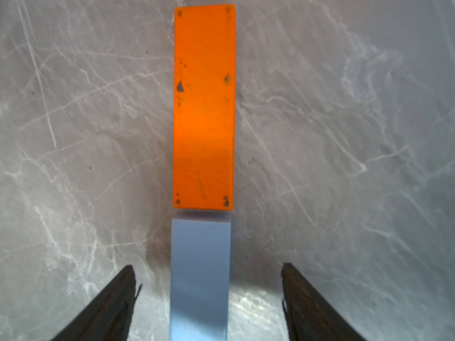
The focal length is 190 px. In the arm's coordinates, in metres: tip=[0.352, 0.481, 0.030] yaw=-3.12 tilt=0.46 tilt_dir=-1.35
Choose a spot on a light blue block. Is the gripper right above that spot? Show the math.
Light blue block: at (200, 230)
Spot straight below the gripper: (210, 275)
Error right in the picture ≈ -0.005 m
Error up in the picture ≈ 0.022 m
Picture right, in the arm's axes = (cos(yaw), sin(yaw)) = (cos(-3.12), sin(-3.12)) = (-1.000, -0.022)
Picture up, in the arm's axes = (-sin(yaw), cos(yaw)) = (0.022, -1.000)
Move = error right × picture right + error up × picture up = -0.005 × (-1.000, -0.022) + 0.022 × (0.022, -1.000) = (0.005, -0.022) m
New position = tip + move = (0.352, 0.481) + (0.005, -0.022) = (0.357, 0.459) m
Length of the move = √(0.005² + (-0.022)²) = 0.023 m
Lined up (within 0.02 m)? 0.023 ≥ 0.02, so no
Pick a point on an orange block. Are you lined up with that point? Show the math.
Orange block: at (204, 90)
Spot straight below the gripper: (210, 275)
Error right in the picture ≈ -0.002 m
Error up in the picture ≈ 0.083 m
Picture right, in the arm's axes = (cos(yaw), sin(yaw)) = (cos(-3.12), sin(-3.12)) = (-1.000, -0.022)
Picture up, in the arm's axes = (-sin(yaw), cos(yaw)) = (0.022, -1.000)
Move = error right × picture right + error up × picture up = -0.002 × (-1.000, -0.022) + 0.083 × (0.022, -1.000) = (0.004, -0.083) m
New position = tip + move = (0.352, 0.481) + (0.004, -0.083) = (0.356, 0.398) m
Length of the move = √(0.004² + (-0.083)²) = 0.083 m
Lined up (within 0.02 m)? 0.083 ≥ 0.02, so no
